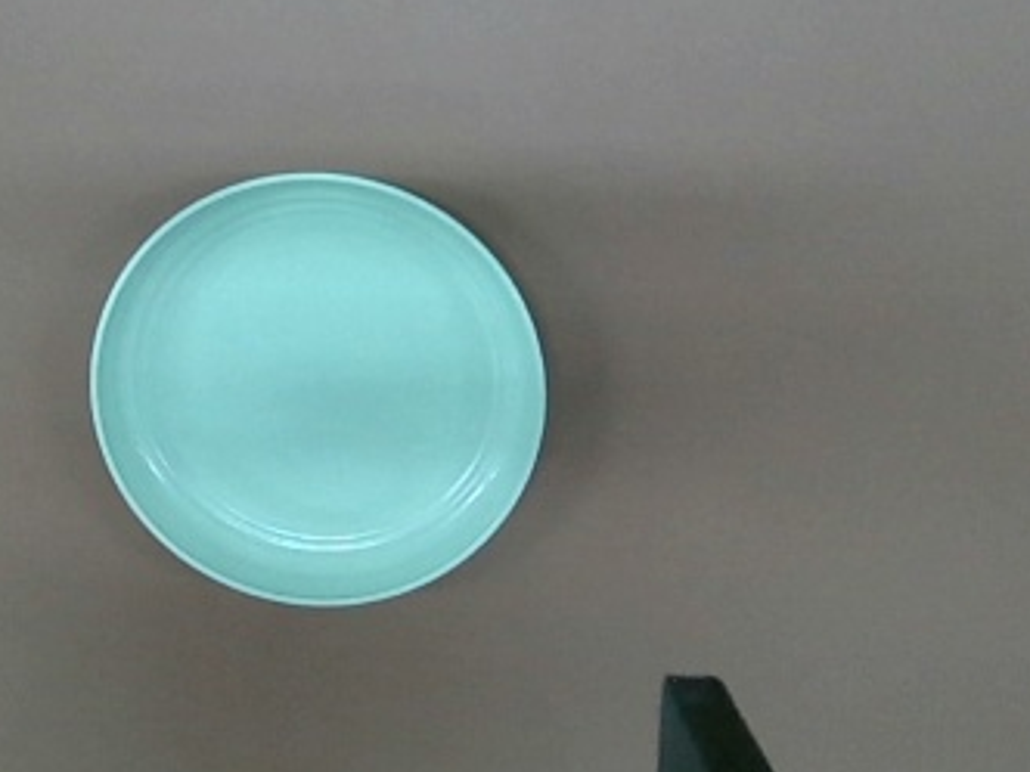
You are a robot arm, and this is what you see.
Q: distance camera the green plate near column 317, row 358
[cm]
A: ~53.9 cm
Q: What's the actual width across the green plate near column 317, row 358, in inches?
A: ~7.7 in
